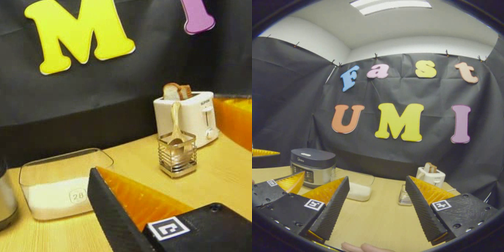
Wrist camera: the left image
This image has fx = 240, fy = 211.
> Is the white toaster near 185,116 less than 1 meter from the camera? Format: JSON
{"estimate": true}
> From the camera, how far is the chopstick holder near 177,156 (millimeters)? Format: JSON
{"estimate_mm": 514}
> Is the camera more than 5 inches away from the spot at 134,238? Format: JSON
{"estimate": false}
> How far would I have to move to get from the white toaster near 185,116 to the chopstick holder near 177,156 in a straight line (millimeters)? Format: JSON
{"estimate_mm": 134}
